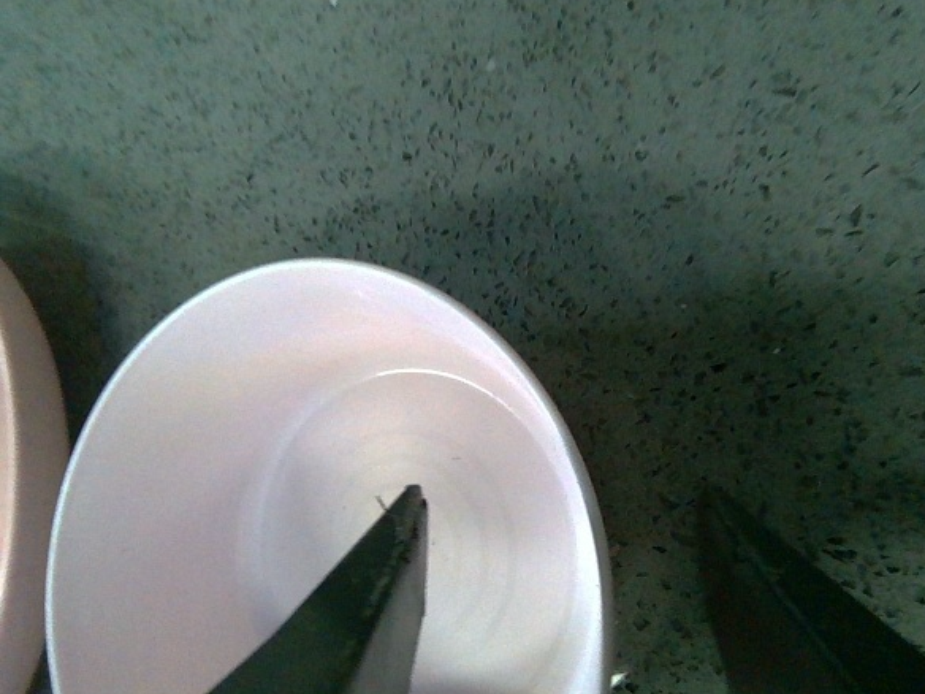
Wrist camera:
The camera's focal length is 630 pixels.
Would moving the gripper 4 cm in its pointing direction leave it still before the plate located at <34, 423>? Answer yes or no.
Yes
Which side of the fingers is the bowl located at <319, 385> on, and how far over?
5.4 cm to the left
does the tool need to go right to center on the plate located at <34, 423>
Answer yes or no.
No
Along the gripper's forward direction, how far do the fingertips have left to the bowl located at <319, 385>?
5.4 cm
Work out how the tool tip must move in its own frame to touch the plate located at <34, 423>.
14.2 cm to the left, 3.4 cm down, 6.8 cm forward
